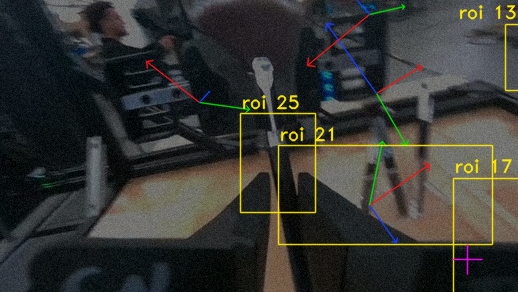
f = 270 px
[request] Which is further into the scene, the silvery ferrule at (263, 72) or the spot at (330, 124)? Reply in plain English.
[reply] Probably the spot at (330, 124).
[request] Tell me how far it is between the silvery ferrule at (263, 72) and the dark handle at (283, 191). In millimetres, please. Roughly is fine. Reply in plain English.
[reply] Roughly 52 millimetres in a straight line.
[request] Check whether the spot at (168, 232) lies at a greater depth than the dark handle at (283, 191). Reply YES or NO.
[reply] YES
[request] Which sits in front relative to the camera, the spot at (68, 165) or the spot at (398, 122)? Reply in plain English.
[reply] The spot at (398, 122), by the look of it.
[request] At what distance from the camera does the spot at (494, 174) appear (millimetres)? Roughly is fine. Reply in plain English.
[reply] Its depth is about 345 millimetres.
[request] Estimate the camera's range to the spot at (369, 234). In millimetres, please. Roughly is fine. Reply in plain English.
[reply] It's 61 millimetres away.
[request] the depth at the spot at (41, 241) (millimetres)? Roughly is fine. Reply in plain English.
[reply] It's roughly 439 millimetres from the lens.
